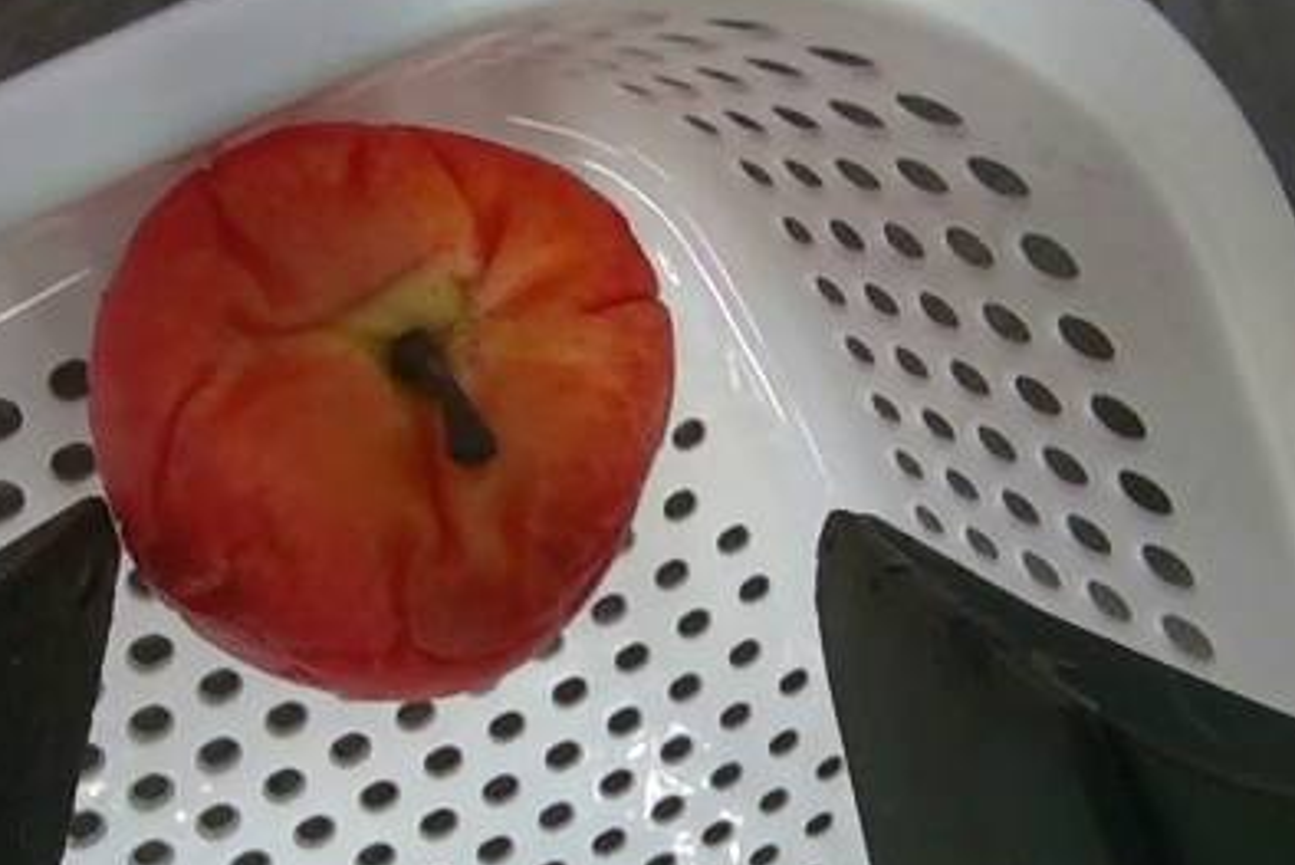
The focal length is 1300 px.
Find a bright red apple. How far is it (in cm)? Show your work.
Position in the image: (386, 350)
Edges: (99, 323), (641, 486)
Size in the image = √((641 - 99)² + (486 - 323)²) = 566 px
Actual size ≈ 5.7 cm
Distance = focal length · actual size / size in the image = 1300 · 5.7 / 566 = 13.1 cm
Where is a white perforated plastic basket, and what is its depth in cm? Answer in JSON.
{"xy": [971, 235], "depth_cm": 14.8}
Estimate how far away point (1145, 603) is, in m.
0.165
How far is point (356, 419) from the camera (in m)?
0.124
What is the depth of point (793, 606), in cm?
22.1
